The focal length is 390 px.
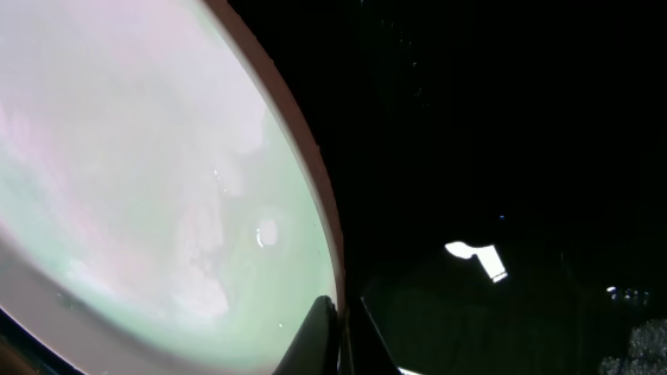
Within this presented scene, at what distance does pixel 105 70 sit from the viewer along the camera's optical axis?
0.116m

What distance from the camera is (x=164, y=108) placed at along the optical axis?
4.52 inches

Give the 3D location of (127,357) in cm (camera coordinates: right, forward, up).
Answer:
(-8.7, 16.1, -7.2)

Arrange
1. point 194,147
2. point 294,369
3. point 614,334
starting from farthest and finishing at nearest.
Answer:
point 194,147, point 614,334, point 294,369

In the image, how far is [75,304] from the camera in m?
0.165

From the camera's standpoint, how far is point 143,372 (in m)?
0.160

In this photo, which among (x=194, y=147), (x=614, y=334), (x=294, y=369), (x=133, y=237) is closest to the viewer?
(x=294, y=369)

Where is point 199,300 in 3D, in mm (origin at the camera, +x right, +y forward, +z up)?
(-52, 151, -45)

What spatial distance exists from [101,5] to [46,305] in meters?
0.134

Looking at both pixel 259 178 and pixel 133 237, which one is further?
pixel 133 237

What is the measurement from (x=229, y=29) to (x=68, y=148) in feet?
0.288

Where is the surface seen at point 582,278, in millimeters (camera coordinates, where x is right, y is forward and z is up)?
(58, 89, -21)

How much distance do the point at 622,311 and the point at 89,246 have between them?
18.1 cm

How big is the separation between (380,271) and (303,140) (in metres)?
0.044

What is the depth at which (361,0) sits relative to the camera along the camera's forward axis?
78 millimetres

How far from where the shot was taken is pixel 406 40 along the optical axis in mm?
79

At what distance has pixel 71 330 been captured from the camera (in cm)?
16.5

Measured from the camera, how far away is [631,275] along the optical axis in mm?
84

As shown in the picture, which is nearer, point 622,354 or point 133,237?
point 622,354

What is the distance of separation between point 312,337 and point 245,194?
0.190 feet

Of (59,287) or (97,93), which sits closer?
(97,93)

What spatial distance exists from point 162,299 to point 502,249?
5.19 inches

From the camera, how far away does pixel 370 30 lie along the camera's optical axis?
3.17 inches
